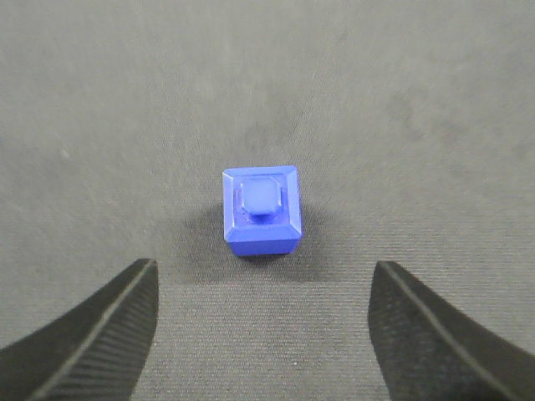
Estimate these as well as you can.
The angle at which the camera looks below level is 74 deg.
